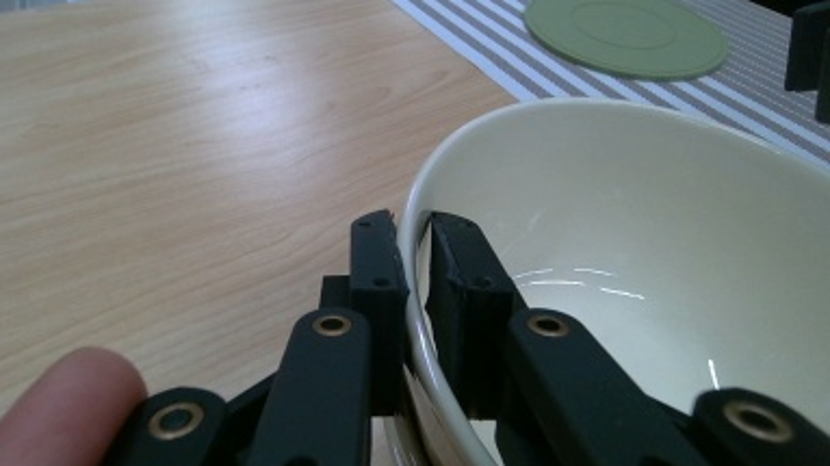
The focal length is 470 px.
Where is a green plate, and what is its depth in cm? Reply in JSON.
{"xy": [620, 31], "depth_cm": 38.3}
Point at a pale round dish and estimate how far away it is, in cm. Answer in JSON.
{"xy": [653, 219], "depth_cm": 14.4}
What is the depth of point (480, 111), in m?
0.314
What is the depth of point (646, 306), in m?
0.154
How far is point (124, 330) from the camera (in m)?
0.203
